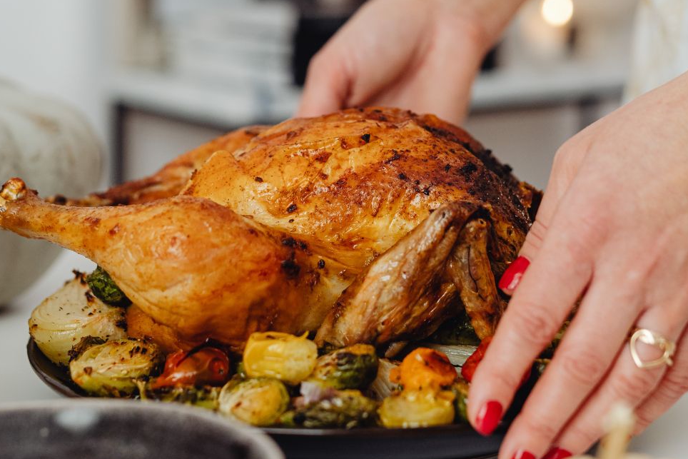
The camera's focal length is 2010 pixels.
(1) Tell me how far into the scene the roasted turkey sits, measured from the camera. Tell me briefly.
Solution: Estimated at 1061mm.
(2) Give me the depth of the roasted vegetable at (73, 320). Tell me briefly.
Solution: About 1037mm.
(3) How long would a straight line from the black serving platter at (348, 439) to point (432, 73) be? Answer in a sentence.
Solution: It's about 507mm.
(4) Which sits closer to the camera, point (432, 73) or the black serving platter, in this frame? Answer in a sentence.
Solution: I'd say the black serving platter.
(5) Give the depth of point (400, 194) relative to the camera. Tell me briefly.
Solution: Looks like 1060mm.
(6) How much distance separates the camera from point (260, 201)? Answer in a sentence.
Solution: The camera is 1078mm from point (260, 201).
(7) If I'm looking through this camera, how far away is point (150, 383)? Tell me briefly.
Solution: Close to 978mm.
